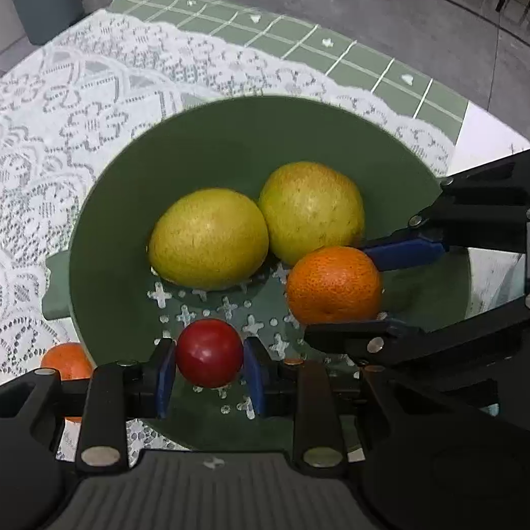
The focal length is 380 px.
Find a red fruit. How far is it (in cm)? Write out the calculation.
Pixel: (210, 347)
Endpoints: (209, 318), (209, 387)
Span in the image = 387 - 318 = 69 px
True span ≈ 2.8 cm
Depth = focal length * true span / span in the image = 380 * 2.8 / 69 = 15.4 cm
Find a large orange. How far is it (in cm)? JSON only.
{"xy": [333, 285], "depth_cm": 16.3}
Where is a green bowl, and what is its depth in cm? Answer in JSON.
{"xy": [229, 143], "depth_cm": 22.5}
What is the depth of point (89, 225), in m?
0.182
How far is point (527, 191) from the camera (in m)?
0.111
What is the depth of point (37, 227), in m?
0.278
